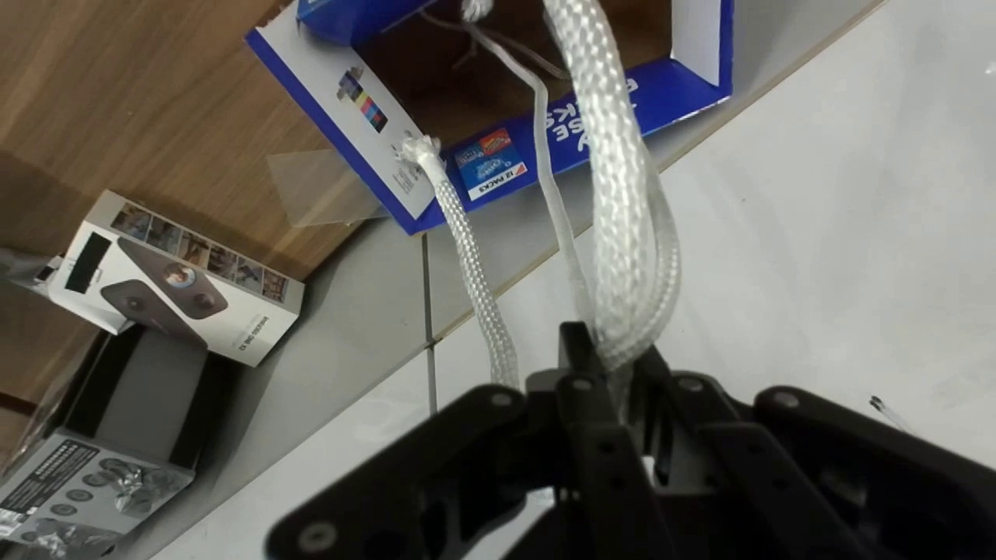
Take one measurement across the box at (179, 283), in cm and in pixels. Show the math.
Real size ≈ 12.0 cm
Opposite edges: (158, 329), (203, 236)
Size in the image = √((203 - 158)² + (329 - 236)²) = 103 px
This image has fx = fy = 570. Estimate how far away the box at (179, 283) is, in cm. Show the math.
Depth = focal length · real size / size in the image = 570 · 12.0 / 103 = 66.4 cm
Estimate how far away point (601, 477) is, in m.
0.089
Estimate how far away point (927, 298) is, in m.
0.242
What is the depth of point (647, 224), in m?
0.142
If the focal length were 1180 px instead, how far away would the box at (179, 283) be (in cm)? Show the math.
Depth = focal length · real size / size in the image = 1180 · 12.0 / 103 = 137.5 cm
